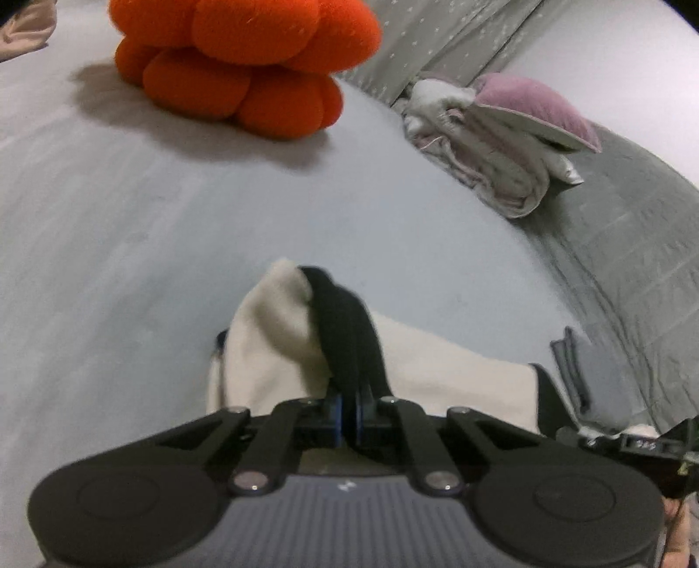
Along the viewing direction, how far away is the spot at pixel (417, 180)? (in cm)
Approximately 63.5 centimetres.
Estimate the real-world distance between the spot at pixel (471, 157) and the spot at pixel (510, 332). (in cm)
Best guess: 70.4 centimetres.
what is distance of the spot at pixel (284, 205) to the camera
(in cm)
29.8 centimetres from the camera.
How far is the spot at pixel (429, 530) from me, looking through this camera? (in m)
Roughly 0.046 metres from the viewpoint.
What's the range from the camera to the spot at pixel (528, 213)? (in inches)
37.2 inches, roughly.
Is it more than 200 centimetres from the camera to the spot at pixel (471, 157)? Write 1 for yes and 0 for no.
0
